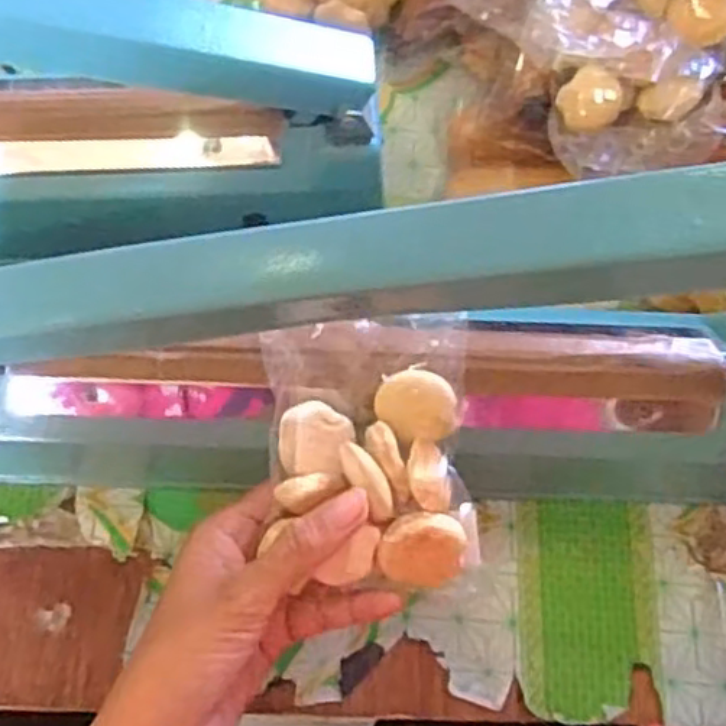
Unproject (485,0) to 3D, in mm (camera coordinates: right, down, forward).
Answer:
(67, -199, 484)

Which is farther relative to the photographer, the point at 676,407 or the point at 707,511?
the point at 707,511

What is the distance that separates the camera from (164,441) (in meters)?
0.445

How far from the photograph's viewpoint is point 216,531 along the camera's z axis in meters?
0.368

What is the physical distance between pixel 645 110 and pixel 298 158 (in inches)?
7.06

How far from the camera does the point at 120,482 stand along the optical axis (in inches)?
17.45

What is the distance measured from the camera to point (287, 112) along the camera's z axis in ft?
1.390

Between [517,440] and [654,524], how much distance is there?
0.275 ft

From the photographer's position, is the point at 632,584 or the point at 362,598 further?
the point at 632,584

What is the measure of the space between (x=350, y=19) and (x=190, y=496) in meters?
0.286

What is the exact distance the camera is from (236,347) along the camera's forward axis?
0.378 meters

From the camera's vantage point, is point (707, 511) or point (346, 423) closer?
point (346, 423)

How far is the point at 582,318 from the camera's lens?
0.424m

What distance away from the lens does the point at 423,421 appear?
369 mm

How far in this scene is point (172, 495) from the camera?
0.439 m

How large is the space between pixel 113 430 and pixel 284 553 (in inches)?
5.71

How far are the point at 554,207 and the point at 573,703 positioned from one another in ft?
0.816

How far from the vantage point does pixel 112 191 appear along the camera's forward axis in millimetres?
438

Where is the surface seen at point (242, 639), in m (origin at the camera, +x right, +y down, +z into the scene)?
(-0.045, 0.102, 0.336)

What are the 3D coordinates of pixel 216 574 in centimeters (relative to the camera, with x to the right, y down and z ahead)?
(-5.7, 8.2, 35.2)
